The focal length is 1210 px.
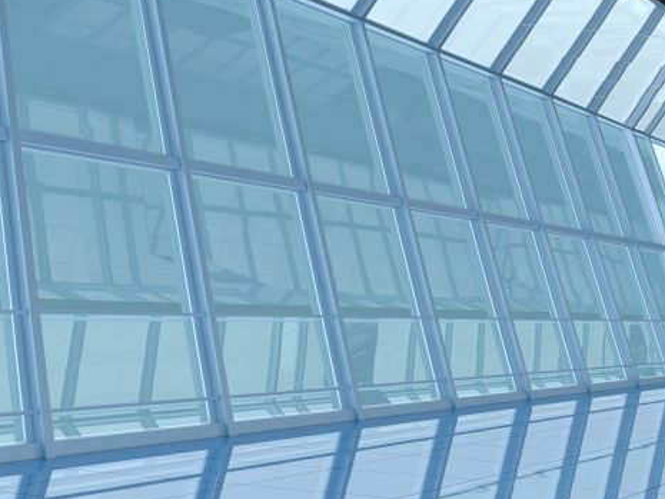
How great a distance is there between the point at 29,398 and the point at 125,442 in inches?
35.0

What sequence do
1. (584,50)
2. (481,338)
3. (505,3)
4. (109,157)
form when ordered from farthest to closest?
(481,338), (584,50), (505,3), (109,157)

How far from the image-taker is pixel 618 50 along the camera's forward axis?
13.4 m

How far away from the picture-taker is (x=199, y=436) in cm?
1023

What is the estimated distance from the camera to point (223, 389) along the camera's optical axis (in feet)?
34.6

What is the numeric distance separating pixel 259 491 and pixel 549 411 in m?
6.88

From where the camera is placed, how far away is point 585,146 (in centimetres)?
4013

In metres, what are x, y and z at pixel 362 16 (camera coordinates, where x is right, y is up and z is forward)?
(0.35, 2.78, 14.47)

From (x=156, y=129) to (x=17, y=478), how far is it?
4136cm

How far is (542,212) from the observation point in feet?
124

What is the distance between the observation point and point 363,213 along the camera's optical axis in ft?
133

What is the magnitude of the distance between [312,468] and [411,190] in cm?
3159

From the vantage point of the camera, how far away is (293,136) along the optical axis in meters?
12.8

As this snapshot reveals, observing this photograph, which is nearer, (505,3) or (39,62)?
(505,3)

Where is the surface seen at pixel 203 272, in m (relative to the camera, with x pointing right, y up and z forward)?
(-1.09, -0.16, 10.76)

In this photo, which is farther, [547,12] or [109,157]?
[547,12]

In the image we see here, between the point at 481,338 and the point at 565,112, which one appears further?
the point at 565,112

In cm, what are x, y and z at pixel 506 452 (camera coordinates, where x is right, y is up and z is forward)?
(127, -140, 929)

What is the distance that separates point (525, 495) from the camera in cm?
706

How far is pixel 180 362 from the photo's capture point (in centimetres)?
4588

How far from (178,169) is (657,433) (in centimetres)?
471

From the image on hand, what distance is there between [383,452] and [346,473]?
129 cm

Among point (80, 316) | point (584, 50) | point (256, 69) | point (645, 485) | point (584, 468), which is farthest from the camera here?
point (80, 316)
